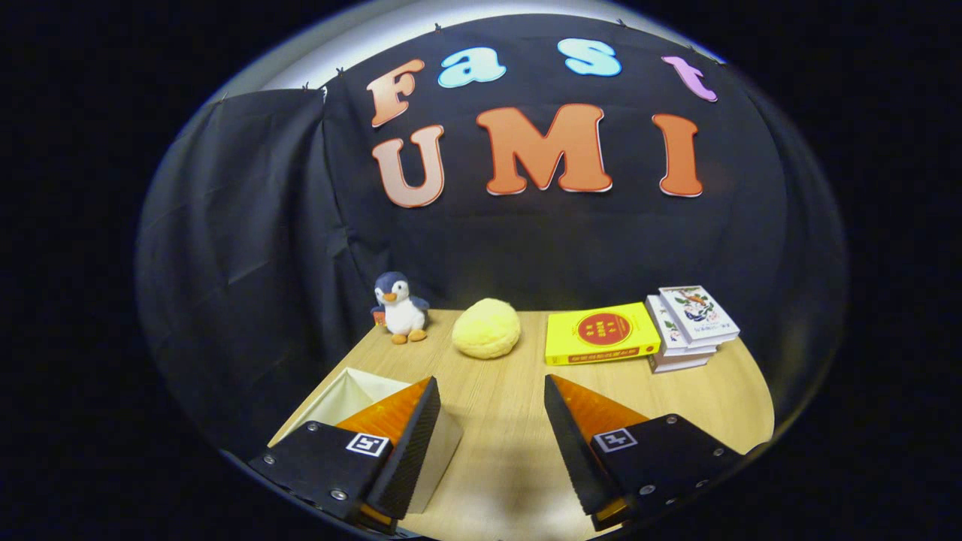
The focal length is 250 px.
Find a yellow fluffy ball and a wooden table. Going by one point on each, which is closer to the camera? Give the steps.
Yellow fluffy ball: pixel (487, 328), depth ≈ 53.1 cm
Wooden table: pixel (511, 443), depth ≈ 34.1 cm
Comparison: 34.1 < 53.1
Closer to the camera: wooden table
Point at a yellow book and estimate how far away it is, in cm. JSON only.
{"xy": [601, 333], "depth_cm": 51.7}
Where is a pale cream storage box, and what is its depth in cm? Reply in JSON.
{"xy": [353, 394], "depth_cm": 34.5}
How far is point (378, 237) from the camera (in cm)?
92.5
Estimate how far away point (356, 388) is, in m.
0.349
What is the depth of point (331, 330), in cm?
92.4
